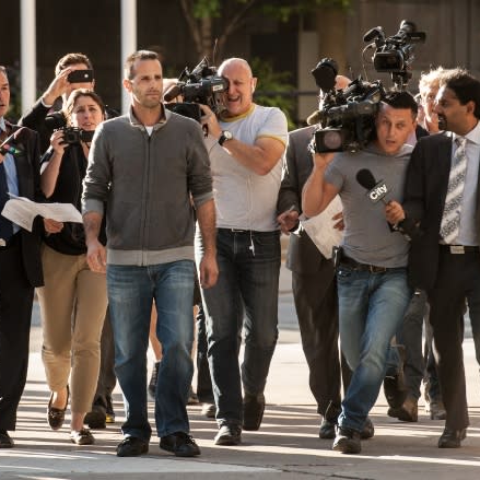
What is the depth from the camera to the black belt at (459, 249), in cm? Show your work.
Opposite edges: (439, 249), (478, 250)
Physical size across the line of sight ≈ 19.1 cm
Size in pixels = sqrt((478 - 439)^2 + (250 - 249)^2) = 39 px
Focal length ≈ 3120 px
Distance from the camera = focal length * physical size / size in pixels = 3120 * 19.1 / 39 = 1528.0 cm
